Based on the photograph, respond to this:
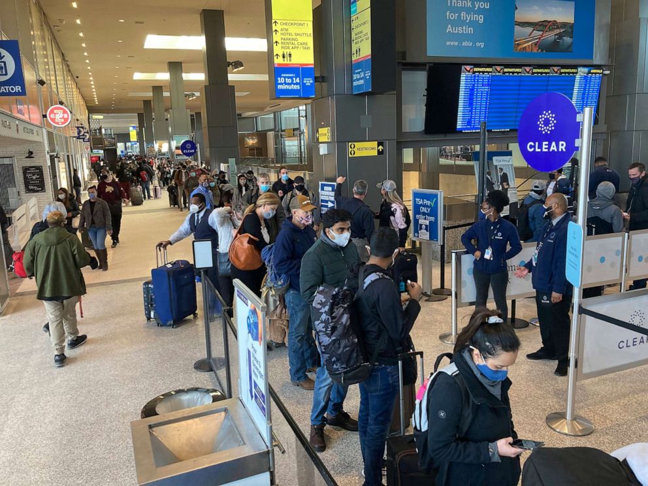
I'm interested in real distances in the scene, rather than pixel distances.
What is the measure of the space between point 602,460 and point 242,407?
1544 mm

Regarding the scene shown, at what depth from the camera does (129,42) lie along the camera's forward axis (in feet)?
67.3

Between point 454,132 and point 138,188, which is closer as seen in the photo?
point 454,132

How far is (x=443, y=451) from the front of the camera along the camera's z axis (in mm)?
2229

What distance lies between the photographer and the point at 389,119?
888cm

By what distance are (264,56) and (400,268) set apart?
64.3 feet

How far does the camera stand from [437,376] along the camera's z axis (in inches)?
89.5

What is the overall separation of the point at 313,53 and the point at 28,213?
7218 millimetres

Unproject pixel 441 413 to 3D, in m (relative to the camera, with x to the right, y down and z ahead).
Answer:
(0.50, 0.72, 2.20)

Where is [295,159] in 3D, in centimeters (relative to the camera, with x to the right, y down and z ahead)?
(-188, -551, 3444)

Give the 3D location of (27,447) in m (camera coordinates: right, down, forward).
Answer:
(-2.41, 1.66, 4.22)

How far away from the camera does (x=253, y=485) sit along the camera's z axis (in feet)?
6.89

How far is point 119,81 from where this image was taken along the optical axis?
1236 inches

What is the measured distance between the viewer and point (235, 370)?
4188 mm

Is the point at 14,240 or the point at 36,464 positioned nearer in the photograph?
the point at 36,464

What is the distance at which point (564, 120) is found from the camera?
3.78 m

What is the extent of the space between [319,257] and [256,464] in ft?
6.91

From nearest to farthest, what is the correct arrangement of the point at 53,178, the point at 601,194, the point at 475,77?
the point at 601,194, the point at 475,77, the point at 53,178

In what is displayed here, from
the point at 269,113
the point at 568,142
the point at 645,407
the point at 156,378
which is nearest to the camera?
the point at 568,142

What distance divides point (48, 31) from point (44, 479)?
1808 cm

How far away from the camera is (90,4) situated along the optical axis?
14898 millimetres

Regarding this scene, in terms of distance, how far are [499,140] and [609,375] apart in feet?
19.3
